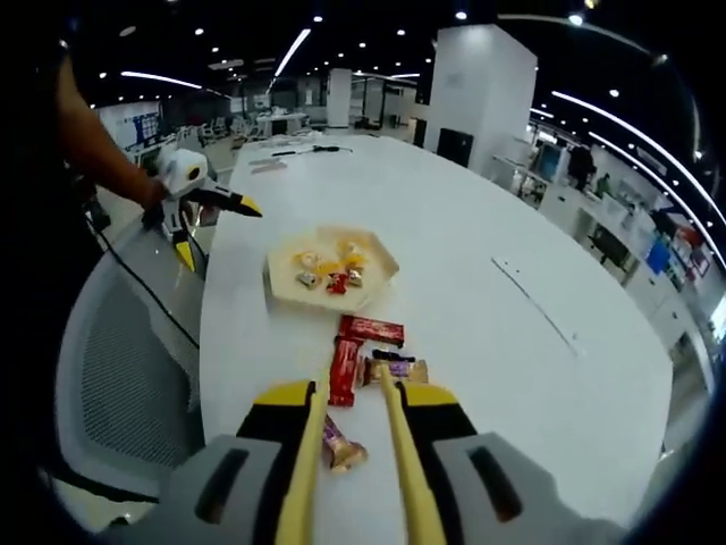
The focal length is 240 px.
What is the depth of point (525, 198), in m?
2.719
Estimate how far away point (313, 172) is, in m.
0.830
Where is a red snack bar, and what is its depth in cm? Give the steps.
Location: (354, 326)
Endpoints: (339, 324), (404, 336)
Span in the image = √((404 - 339)² + (336 - 324)²) = 66 px
Actual span ≈ 8.7 cm
Depth = focal length × actual span / span in the image = 240 × 8.7 / 66 = 31.6 cm
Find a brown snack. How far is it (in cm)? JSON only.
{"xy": [412, 371], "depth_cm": 25.6}
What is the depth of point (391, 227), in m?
0.538
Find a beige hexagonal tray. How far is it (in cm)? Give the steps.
Location: (381, 266)
Endpoints: (267, 256), (391, 277)
Span in the image = √((391 - 267)² + (277 - 256)²) = 126 px
Actual span ≈ 21.0 cm
Depth = focal length × actual span / span in the image = 240 × 21.0 / 126 = 40.0 cm
